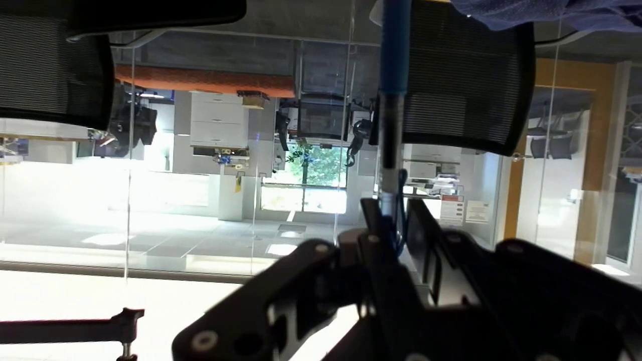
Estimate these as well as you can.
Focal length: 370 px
> Determine whether the spot at (625,144) is located at a distance greater than 8 m from the camera.
1: Yes
2: No
2
> The spot at (495,125) and the spot at (34,265): which of them is farther from the lens?
1: the spot at (34,265)
2: the spot at (495,125)
1
> Quick one: the spot at (142,107) or the spot at (317,55), which is farther out from the camera?
1: the spot at (142,107)
2: the spot at (317,55)
1
> What distance is there between the spot at (317,55) and the spot at (142,107)?
1: 2.39 m
2: 1.30 m
1
> i need the depth for the spot at (188,205)
1: 2.32 m
2: 9.87 m
3: 20.35 m
4: 4.79 m
4
> Find the depth of the spot at (541,70).
1: 1.26 m
2: 3.72 m
3: 0.74 m
4: 2.17 m
2
> how far apart the spot at (541,70) and the spot at (625,144)
1: 0.68 m
2: 1.18 m
2
